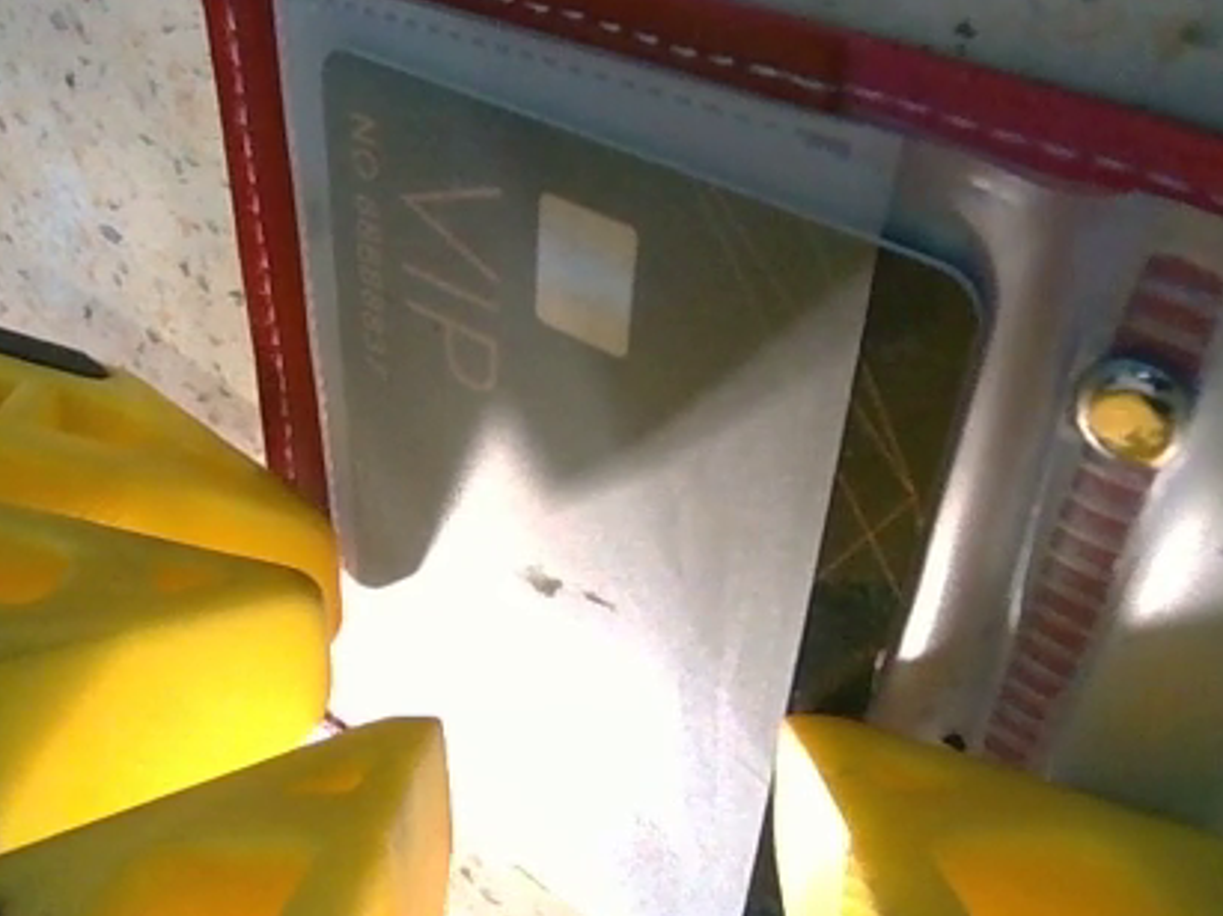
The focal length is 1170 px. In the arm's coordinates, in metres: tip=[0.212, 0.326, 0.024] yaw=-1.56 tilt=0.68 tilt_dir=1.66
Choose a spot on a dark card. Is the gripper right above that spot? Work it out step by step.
Dark card: at (534, 331)
Spot straight below the gripper: (693, 693)
Offset right in the image ~ -0.016 m
Offset up in the image ~ 0.031 m
Image right, in the arm's axes = (cos(yaw), sin(yaw)) = (cos(-1.56), sin(-1.56)) = (0.011, -1.000)
Image up, in the arm's axes = (-sin(yaw), cos(yaw)) = (1.000, 0.011)
Move = offset right * image right + offset up * image up = -0.016 * (0.011, -1.000) + 0.031 * (1.000, 0.011) = (0.031, 0.016) m
New position = tip + move = (0.212, 0.326) + (0.031, 0.016) = (0.243, 0.342) m
Distance to move = sqrt(0.031**2 + 0.016**2) = 0.035 m
Lined up (within 0.02 m)? 0.035 >= 0.02, so no
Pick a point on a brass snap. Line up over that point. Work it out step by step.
Brass snap: at (1129, 408)
Spot straight below the gripper: (693, 693)
Offset right in the image ~ 0.028 m
Offset up in the image ~ 0.040 m
Image right, in the arm's axes = (cos(yaw), sin(yaw)) = (cos(-1.56), sin(-1.56)) = (0.011, -1.000)
Image up, in the arm's axes = (-sin(yaw), cos(yaw)) = (1.000, 0.011)
Move = offset right * image right + offset up * image up = 0.028 * (0.011, -1.000) + 0.040 * (1.000, 0.011) = (0.040, -0.028) m
New position = tip + move = (0.212, 0.326) + (0.040, -0.028) = (0.252, 0.298) m
Distance to move = sqrt(0.040**2 + (-0.028)**2) = 0.049 m
Lined up before the move (within 0.02 m)? 0.049 >= 0.02, so no
